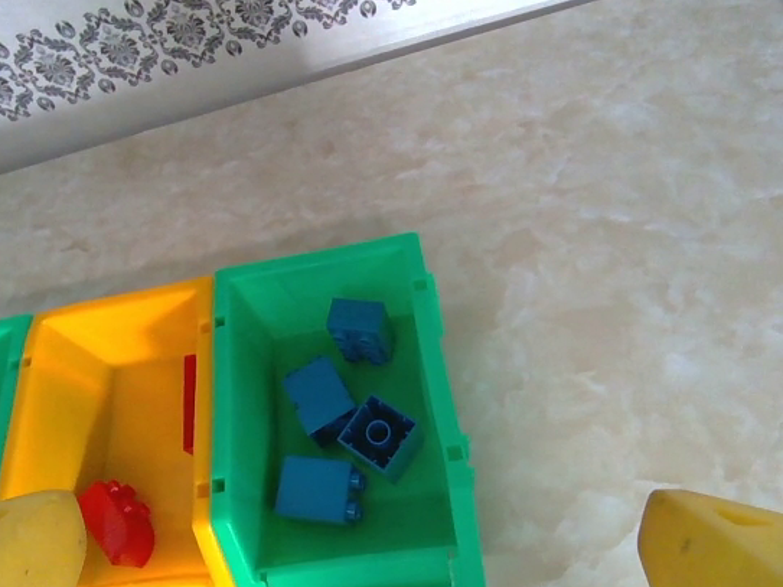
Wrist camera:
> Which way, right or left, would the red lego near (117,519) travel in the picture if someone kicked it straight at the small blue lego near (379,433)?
right
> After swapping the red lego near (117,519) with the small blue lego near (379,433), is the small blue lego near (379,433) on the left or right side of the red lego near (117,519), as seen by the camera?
left
